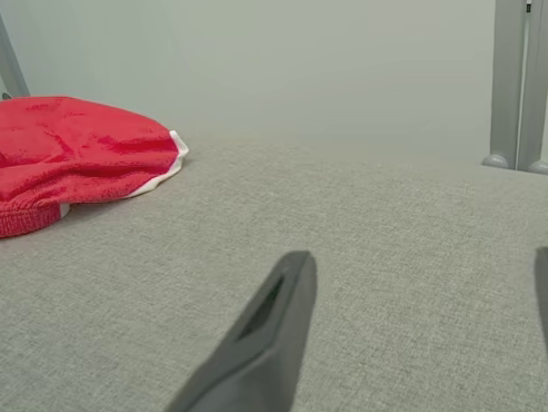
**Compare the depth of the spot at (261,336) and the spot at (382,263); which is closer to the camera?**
spot at (261,336)

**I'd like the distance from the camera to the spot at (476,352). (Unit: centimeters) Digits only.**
23.9

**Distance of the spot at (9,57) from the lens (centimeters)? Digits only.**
126.8

